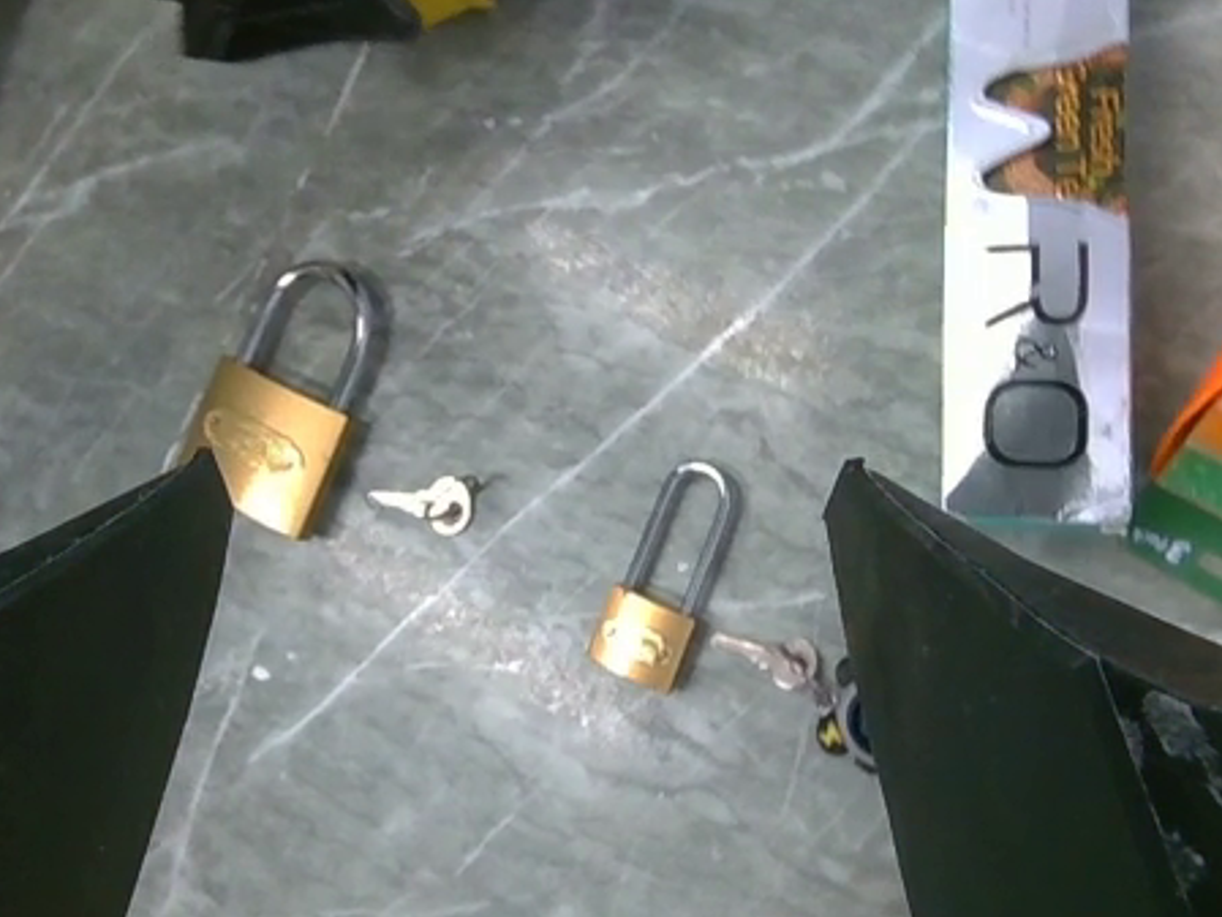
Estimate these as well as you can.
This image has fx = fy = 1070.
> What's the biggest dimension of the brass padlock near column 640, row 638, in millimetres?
Around 74 mm
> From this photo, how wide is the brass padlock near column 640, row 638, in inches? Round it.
Around 1 in
